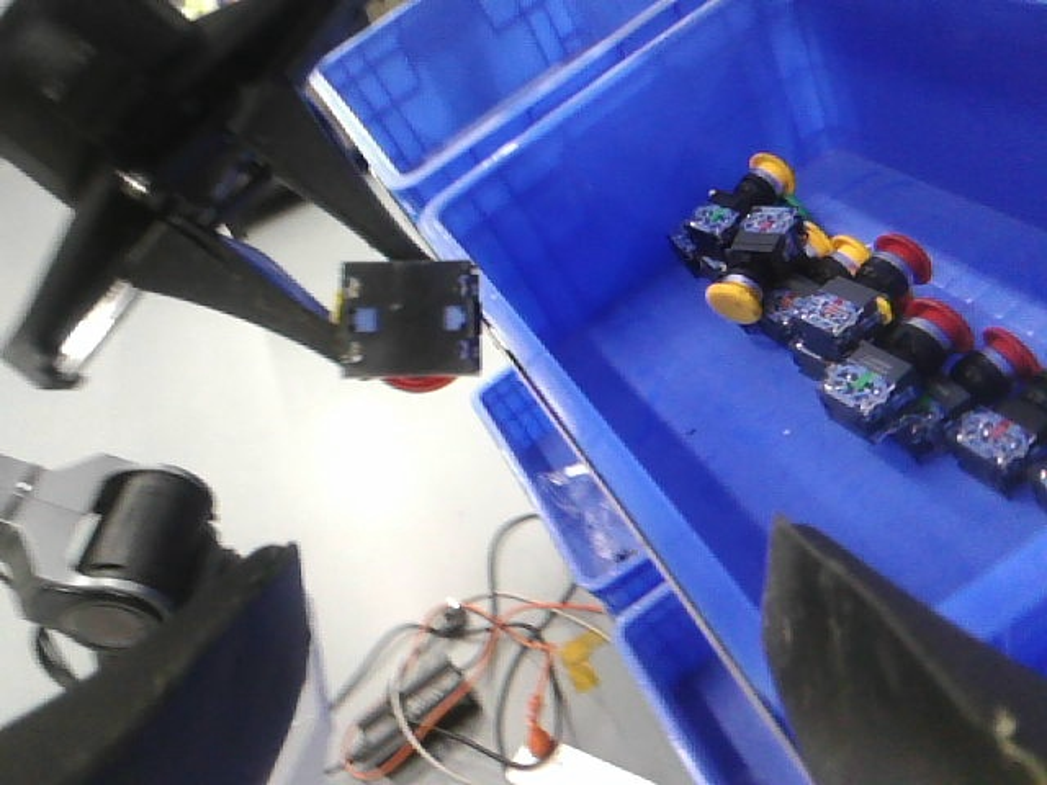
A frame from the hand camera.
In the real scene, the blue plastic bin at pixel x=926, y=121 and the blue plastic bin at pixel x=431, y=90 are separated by 0.60 m, point to point.
